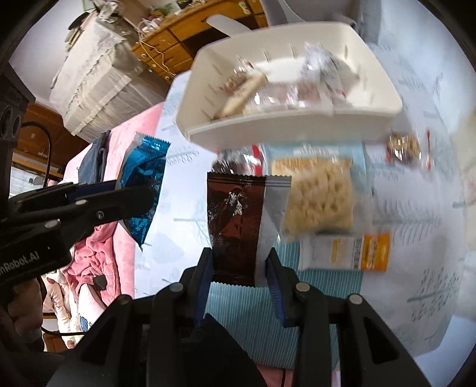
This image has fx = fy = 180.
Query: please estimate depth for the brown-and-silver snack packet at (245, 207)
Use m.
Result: The camera is 0.11 meters from the brown-and-silver snack packet at (245, 207).
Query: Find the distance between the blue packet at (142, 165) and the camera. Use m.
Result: The blue packet at (142, 165) sits about 0.09 meters away.
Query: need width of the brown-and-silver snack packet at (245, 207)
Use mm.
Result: About 43 millimeters across.
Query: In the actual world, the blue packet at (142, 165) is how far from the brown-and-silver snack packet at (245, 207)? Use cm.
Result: It comes to 7 centimeters.
